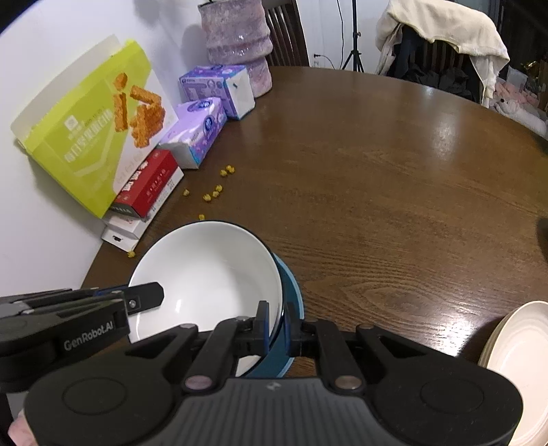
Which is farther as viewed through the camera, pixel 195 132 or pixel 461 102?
pixel 461 102

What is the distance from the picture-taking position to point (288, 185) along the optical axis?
360mm

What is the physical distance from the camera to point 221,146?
1.405ft

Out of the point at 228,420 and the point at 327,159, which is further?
the point at 327,159

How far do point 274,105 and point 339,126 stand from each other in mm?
154

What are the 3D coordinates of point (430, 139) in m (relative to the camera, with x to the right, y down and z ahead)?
(0.285, -0.199, 0.376)

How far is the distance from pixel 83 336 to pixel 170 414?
0.230ft

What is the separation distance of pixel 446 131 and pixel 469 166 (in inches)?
3.85

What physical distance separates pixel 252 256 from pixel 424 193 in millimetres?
290

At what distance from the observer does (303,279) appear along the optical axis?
28.9cm

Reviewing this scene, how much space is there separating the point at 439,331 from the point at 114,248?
0.48 m

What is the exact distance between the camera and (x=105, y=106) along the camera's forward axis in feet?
0.79

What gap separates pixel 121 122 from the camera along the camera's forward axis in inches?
10.94

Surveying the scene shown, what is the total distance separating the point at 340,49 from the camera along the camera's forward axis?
1252 mm

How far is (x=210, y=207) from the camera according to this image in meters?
0.36

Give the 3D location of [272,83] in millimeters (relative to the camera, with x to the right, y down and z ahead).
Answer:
(-6, -399, 531)

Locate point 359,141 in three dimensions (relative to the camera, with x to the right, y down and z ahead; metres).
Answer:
(0.142, -0.179, 0.388)

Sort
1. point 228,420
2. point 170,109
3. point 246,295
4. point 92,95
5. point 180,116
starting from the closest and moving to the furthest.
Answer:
point 228,420 < point 246,295 < point 92,95 < point 170,109 < point 180,116

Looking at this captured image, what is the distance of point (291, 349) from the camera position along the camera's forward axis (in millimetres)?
98

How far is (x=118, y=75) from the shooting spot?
23.5cm

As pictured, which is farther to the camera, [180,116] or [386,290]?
[180,116]

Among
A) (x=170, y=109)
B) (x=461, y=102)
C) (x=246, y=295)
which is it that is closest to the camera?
(x=246, y=295)

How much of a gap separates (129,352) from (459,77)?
1.53m
